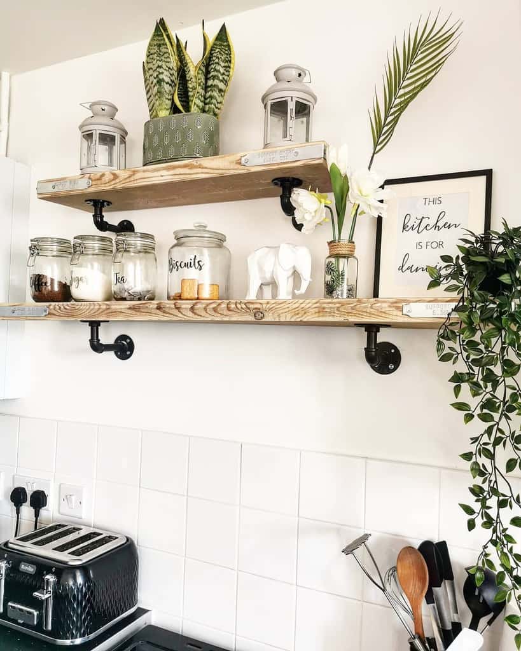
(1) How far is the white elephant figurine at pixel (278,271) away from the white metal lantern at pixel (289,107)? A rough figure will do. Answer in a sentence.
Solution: It's about 0.4 metres.
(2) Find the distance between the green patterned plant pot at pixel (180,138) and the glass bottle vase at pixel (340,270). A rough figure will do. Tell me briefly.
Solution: 0.5 metres
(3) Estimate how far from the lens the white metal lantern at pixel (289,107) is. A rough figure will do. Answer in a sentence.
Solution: It's 2.0 metres away.
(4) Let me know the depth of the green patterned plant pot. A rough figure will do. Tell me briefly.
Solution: 2.1 metres.
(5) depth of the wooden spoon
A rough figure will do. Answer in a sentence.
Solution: The wooden spoon sits about 1.9 metres away.
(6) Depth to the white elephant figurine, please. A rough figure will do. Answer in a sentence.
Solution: It's about 2.0 metres away.
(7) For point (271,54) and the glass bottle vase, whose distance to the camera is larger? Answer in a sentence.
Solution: The farther one is point (271,54).
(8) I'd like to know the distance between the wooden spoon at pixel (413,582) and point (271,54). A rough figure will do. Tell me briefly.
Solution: Roughly 1.3 metres in a straight line.
